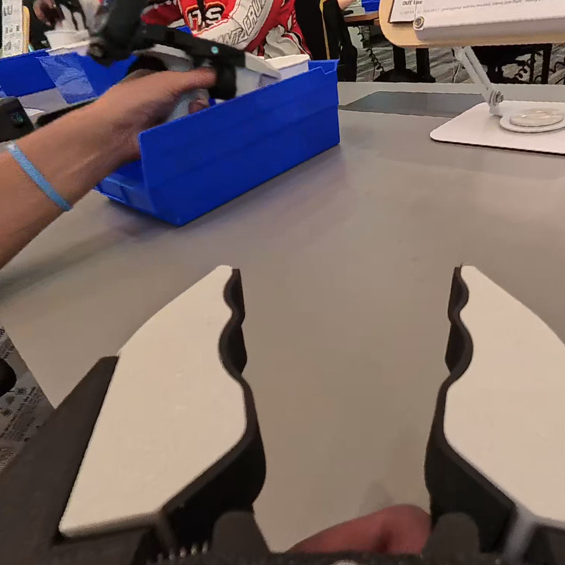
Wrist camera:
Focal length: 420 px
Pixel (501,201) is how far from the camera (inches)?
14.1 inches.
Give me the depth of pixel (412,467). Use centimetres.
18.4 centimetres.
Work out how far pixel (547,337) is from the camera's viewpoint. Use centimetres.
8.6 centimetres.
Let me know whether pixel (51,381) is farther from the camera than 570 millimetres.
No.
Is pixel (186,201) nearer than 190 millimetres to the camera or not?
No.
